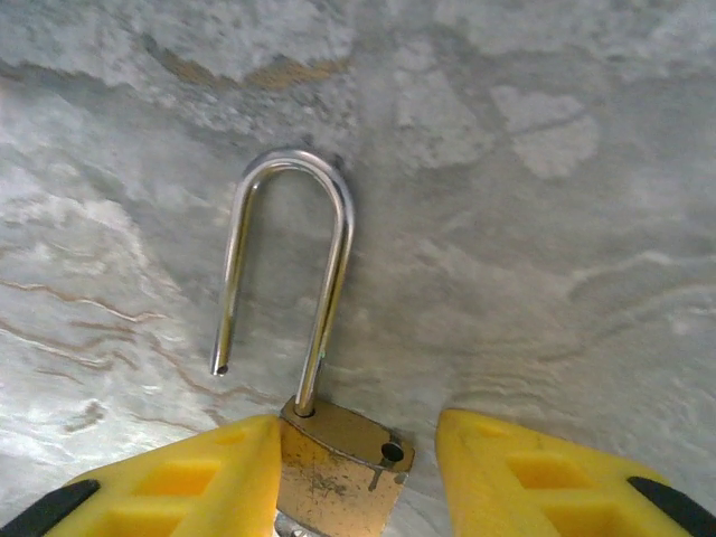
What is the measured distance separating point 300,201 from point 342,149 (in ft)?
0.043

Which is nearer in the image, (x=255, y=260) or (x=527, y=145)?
(x=527, y=145)

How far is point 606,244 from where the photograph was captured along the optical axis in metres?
0.069

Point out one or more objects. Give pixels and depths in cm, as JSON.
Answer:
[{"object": "worktop", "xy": [559, 168], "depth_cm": 6.7}, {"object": "padlock", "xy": [336, 464], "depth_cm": 9.1}]

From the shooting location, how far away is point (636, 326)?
0.072 metres

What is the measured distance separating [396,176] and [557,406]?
5.3 centimetres

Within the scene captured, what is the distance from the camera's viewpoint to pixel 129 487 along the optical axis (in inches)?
2.48

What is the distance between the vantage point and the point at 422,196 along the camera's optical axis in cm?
7.5

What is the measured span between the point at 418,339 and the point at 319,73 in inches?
2.04

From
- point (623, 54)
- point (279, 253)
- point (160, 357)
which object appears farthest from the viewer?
point (160, 357)

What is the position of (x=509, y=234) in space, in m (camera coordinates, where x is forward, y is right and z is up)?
(0.073, 0.025, 0.006)

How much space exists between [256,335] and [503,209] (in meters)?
0.060

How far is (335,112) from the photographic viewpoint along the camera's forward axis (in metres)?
0.074

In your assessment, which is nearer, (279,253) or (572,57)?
(572,57)

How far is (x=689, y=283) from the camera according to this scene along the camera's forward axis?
6.7cm

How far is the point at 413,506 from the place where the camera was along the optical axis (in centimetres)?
10.5

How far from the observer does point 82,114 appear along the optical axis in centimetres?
9.0

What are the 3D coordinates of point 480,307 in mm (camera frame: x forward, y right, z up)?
(79, 22, -7)
